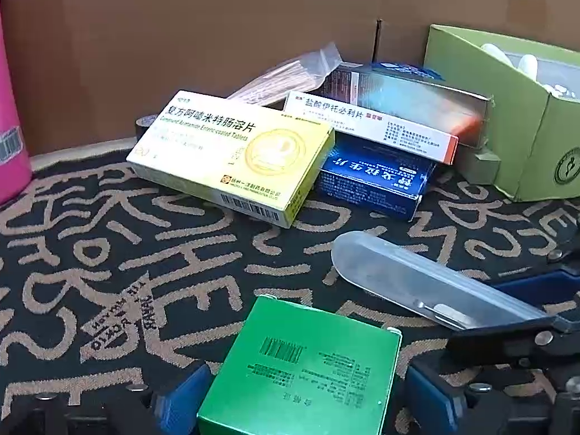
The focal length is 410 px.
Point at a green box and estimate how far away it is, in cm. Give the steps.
Position in the image: (299, 393)
Edge pixels: (219, 369), (385, 413)
Span in pixels = √((385 - 219)² + (413 - 369)²) = 172 px
True span ≈ 5.7 cm
Depth = focal length · true span / span in pixels = 410 · 5.7 / 172 = 13.6 cm
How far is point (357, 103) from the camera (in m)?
0.30
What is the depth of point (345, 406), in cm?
12.8
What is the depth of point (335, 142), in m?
0.27
